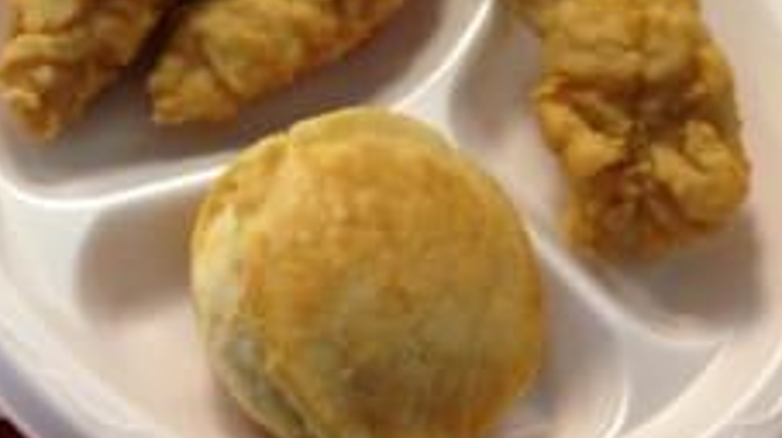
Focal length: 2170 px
Side to side, the width of the golden biscuit at (366,291) is about 7.7 centimetres.
Along the camera's viewing axis, the golden biscuit at (366,291) is 45.5 centimetres out.
